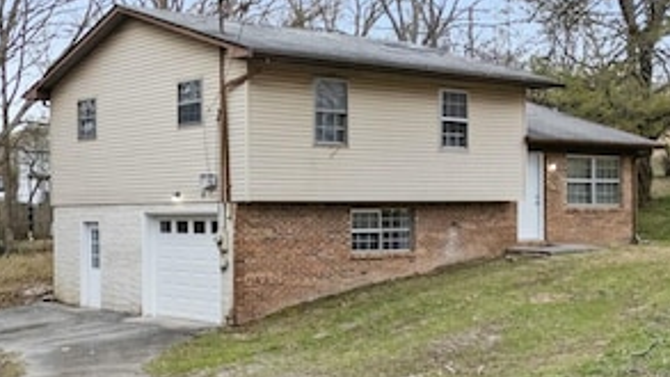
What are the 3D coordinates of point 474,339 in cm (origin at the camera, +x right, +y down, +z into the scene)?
(186, 202, 1242)

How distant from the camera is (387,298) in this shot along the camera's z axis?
55.0 feet

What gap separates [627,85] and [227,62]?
623 inches

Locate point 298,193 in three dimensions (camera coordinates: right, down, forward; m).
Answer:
(-0.68, 0.09, 16.88)

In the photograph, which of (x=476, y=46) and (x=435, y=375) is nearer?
(x=435, y=375)

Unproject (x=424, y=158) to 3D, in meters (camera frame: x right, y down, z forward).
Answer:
(1.79, -0.60, 18.85)

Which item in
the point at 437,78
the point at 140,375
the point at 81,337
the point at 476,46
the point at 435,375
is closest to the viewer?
the point at 435,375

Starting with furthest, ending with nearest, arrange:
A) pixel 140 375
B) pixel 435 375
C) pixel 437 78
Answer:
pixel 437 78, pixel 140 375, pixel 435 375

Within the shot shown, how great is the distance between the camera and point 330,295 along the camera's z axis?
58.1ft

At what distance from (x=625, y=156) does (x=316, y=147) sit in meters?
10.3

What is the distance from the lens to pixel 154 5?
30.3 m

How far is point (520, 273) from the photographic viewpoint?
17.6 metres

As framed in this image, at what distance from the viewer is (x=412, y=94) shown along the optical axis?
1858 cm

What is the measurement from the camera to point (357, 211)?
18302mm

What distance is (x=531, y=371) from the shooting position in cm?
1013

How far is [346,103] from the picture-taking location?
1757cm

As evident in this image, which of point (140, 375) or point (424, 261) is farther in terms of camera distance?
point (424, 261)

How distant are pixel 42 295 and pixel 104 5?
846 cm

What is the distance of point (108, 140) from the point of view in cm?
1918

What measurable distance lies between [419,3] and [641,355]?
1081 inches

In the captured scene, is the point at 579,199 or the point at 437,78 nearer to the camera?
the point at 437,78

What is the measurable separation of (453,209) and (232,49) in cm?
660

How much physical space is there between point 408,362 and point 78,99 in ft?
38.0
